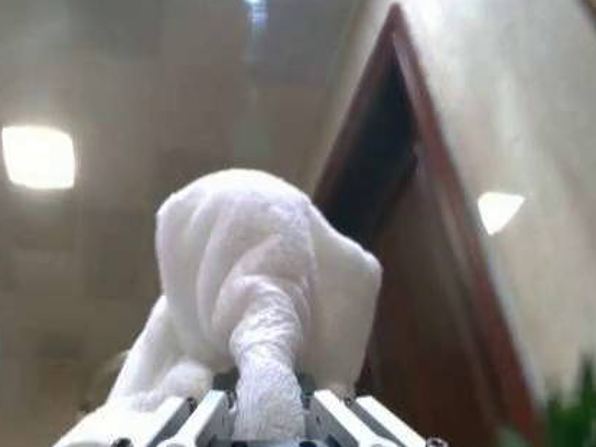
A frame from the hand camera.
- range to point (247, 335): 18 centimeters
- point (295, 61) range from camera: 148 centimeters
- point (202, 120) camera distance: 155 centimeters
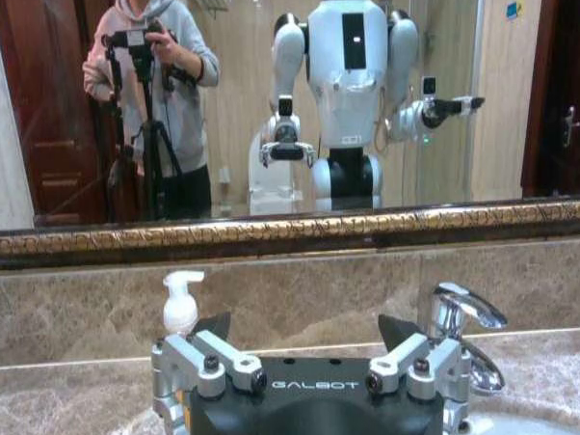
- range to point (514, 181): 156 centimeters
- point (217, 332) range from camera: 16 centimeters
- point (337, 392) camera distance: 11 centimeters
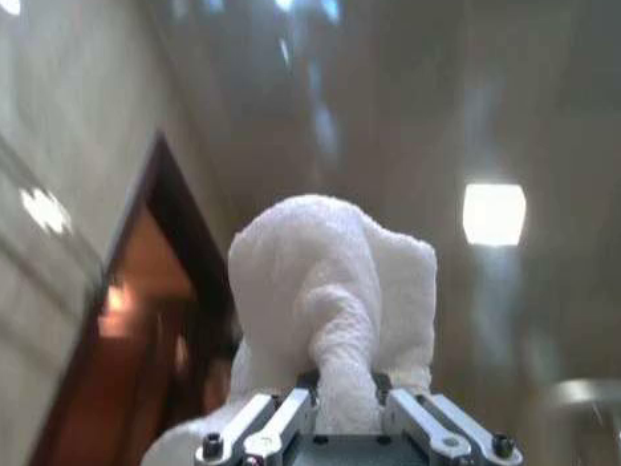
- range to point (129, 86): 132 centimeters
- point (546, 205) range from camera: 153 centimeters
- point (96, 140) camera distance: 120 centimeters
